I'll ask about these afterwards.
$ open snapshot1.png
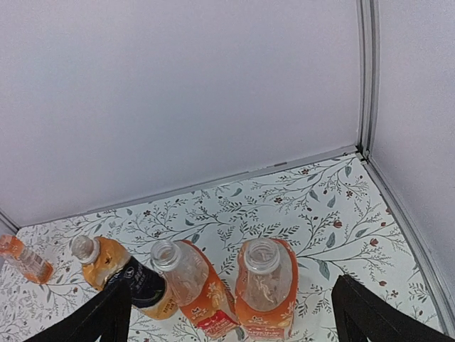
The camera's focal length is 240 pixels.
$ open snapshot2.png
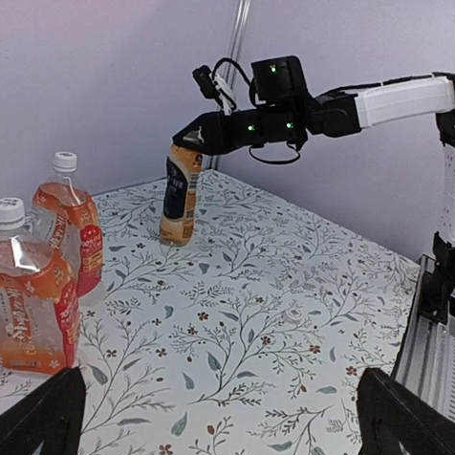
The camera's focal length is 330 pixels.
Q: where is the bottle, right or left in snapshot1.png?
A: Left
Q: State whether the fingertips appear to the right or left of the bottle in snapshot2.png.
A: Right
